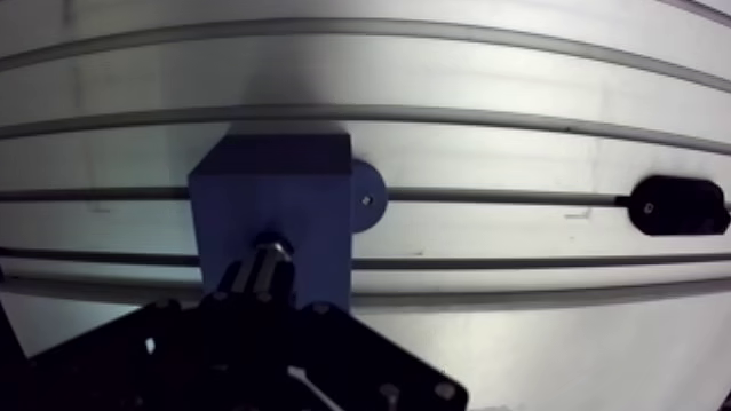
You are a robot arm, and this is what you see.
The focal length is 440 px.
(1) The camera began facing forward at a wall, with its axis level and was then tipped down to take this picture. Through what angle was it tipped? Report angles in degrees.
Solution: 66 deg.
